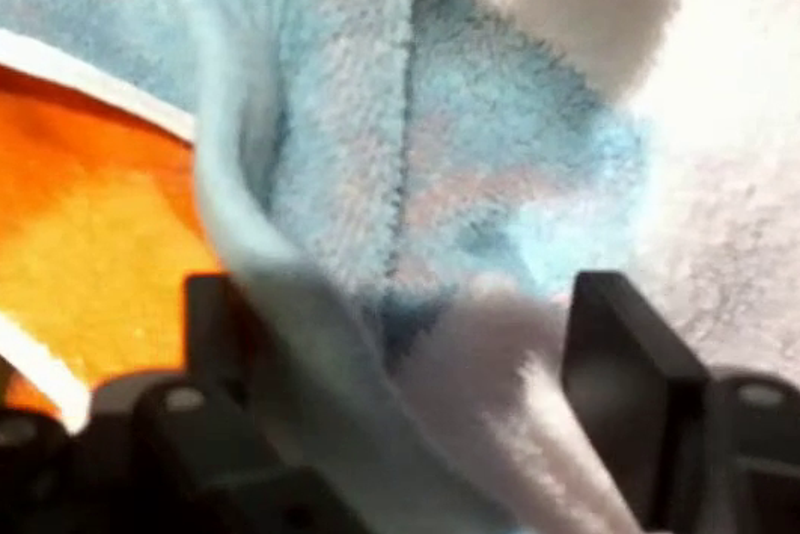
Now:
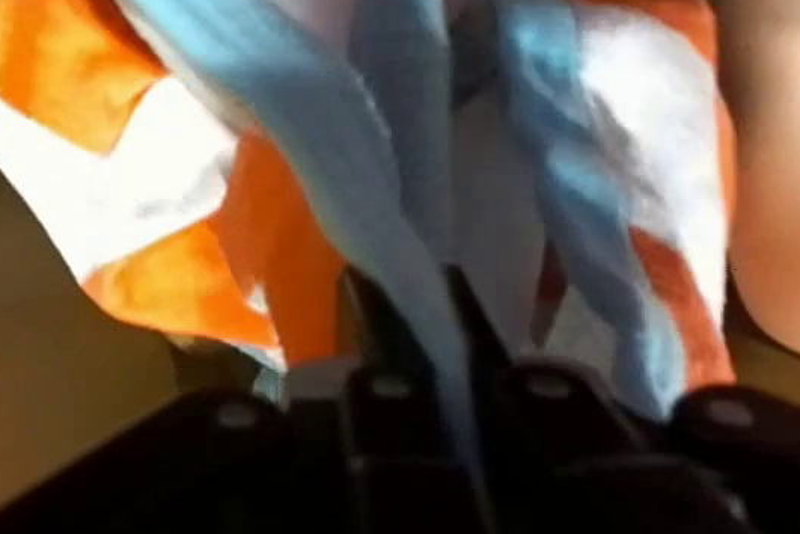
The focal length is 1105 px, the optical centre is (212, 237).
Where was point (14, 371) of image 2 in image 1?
out of view
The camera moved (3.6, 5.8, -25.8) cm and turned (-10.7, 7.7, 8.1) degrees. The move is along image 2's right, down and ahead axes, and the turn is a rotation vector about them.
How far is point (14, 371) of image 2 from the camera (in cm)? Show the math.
Same point in image 1: out of view, so can't triangulate
Depth ≈ 54.9 cm
